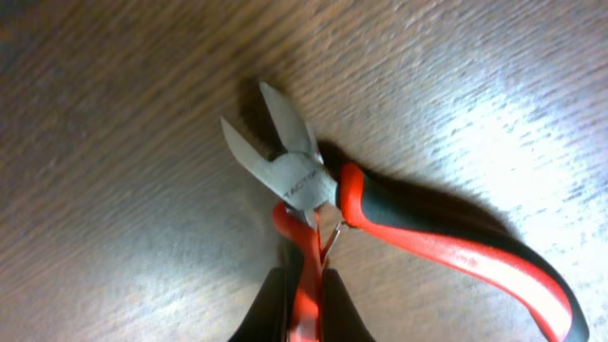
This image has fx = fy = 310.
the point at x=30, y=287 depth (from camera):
11 cm.
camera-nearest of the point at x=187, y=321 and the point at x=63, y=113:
The point at x=63, y=113.
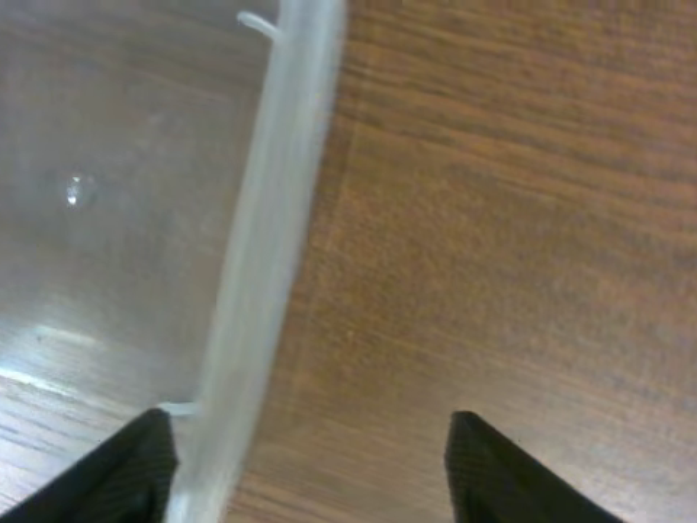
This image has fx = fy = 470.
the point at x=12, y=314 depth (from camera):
18 cm.
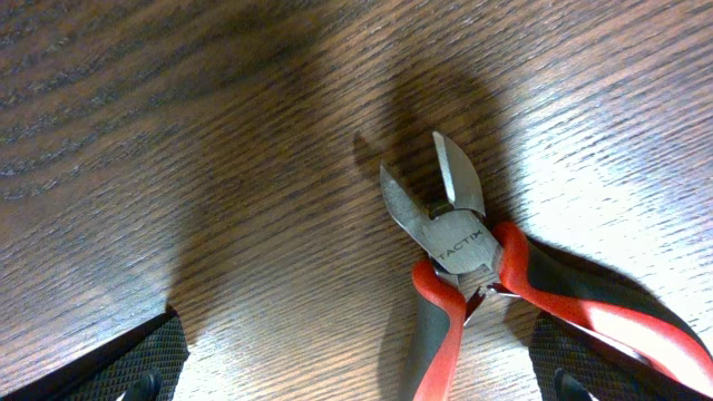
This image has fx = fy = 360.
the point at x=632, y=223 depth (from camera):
8 cm.
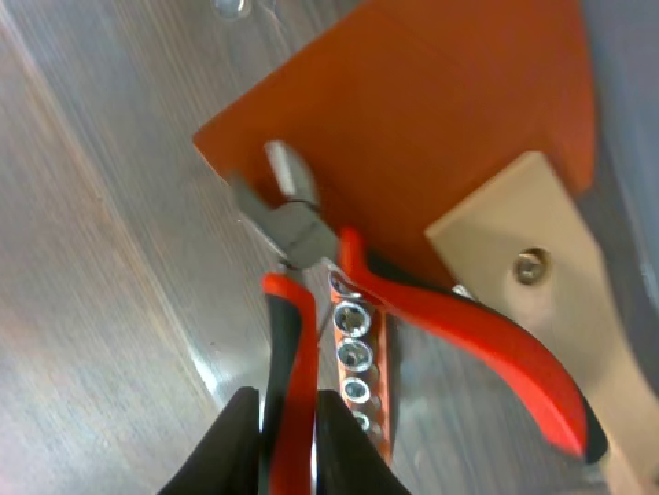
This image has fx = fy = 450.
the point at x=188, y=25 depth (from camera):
14 cm.
